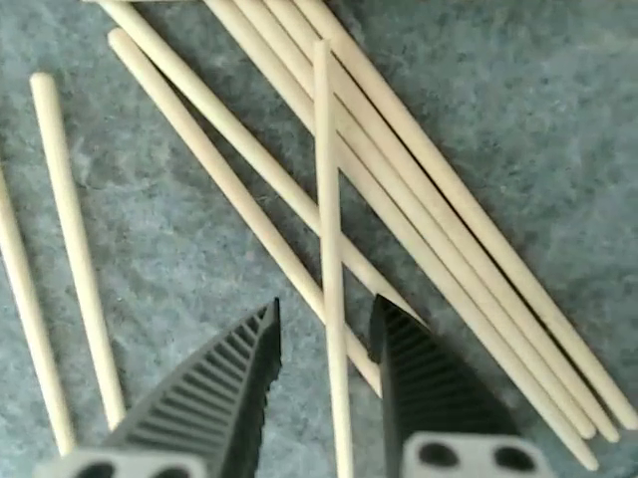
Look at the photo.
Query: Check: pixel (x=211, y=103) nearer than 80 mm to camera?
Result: Nope.
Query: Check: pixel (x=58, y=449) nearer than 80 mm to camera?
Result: Nope.
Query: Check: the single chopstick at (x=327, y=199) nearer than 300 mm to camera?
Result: Yep.
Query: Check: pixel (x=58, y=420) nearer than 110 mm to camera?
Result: Nope.
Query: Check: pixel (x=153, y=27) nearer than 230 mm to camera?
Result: Yep.
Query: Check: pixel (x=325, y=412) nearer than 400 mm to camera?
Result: Yep.
